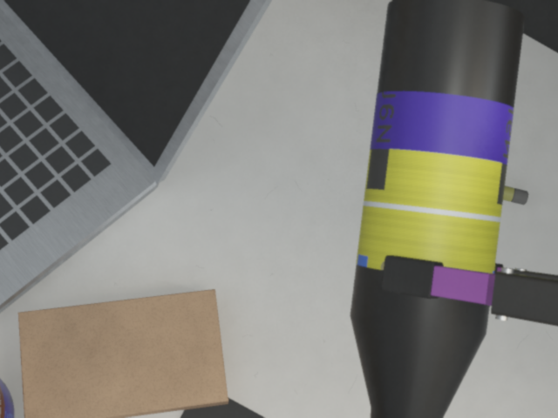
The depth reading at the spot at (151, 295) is 29 inches.
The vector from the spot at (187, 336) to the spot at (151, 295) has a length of 2 inches.
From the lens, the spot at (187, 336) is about 27 inches away.
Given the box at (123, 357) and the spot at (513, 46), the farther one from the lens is the box at (123, 357).
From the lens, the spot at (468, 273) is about 15 inches away.
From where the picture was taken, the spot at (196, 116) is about 27 inches away.
